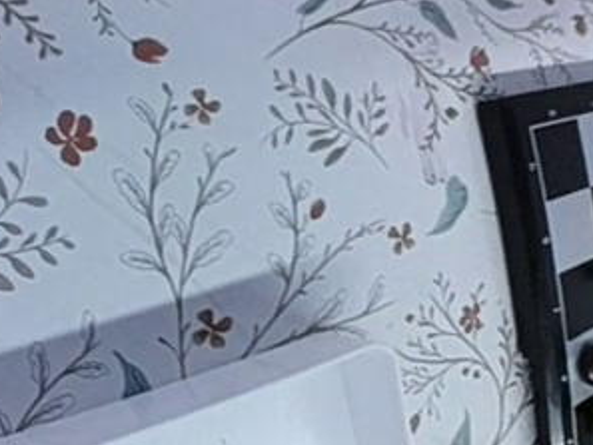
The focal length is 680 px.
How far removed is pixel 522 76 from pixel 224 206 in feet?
0.508

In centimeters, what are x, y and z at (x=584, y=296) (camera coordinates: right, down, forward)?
(13.0, 3.2, 28.8)

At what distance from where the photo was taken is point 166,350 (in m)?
0.221

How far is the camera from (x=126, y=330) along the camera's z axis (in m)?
0.214

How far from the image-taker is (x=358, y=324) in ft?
0.831

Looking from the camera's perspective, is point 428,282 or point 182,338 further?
point 428,282

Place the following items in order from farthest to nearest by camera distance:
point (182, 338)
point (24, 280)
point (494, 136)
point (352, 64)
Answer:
point (494, 136)
point (352, 64)
point (182, 338)
point (24, 280)

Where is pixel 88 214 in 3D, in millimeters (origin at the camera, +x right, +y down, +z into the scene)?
(-66, -3, 210)

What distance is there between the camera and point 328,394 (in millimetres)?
246

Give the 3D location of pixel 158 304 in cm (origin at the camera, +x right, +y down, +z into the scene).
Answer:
(-4.5, 2.7, 22.0)

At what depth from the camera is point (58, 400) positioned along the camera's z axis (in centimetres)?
20.4

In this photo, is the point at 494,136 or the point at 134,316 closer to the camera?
the point at 134,316

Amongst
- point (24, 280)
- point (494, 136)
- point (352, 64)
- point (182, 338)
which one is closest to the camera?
point (24, 280)

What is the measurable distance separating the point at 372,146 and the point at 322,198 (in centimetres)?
3.0

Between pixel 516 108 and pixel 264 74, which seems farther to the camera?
pixel 516 108

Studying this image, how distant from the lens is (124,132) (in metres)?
0.215

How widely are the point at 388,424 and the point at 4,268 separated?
137mm

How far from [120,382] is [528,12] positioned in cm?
23.9

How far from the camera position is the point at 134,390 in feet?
0.707

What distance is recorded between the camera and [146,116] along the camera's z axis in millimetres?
218

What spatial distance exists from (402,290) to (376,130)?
0.205ft

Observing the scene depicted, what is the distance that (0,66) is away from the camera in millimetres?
197
